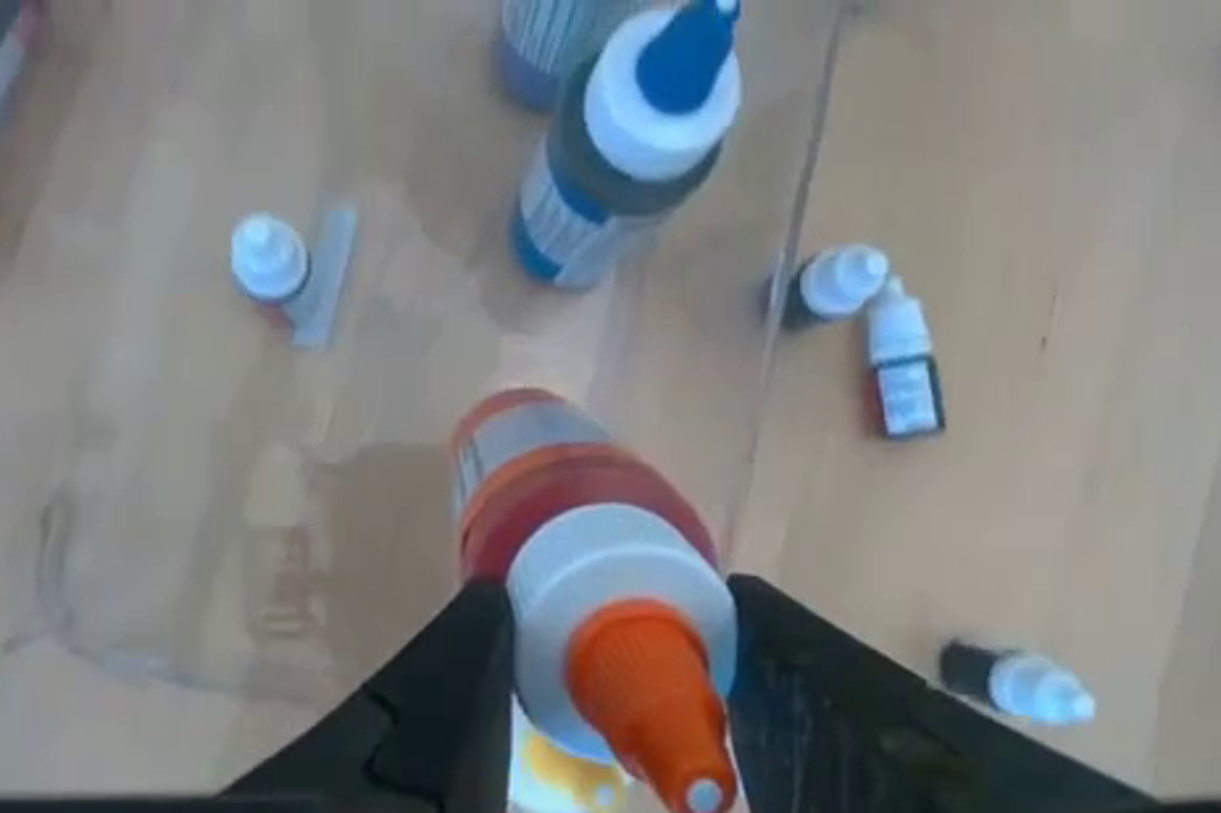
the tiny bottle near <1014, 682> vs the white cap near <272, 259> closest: The white cap
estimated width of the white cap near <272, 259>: 18 millimetres
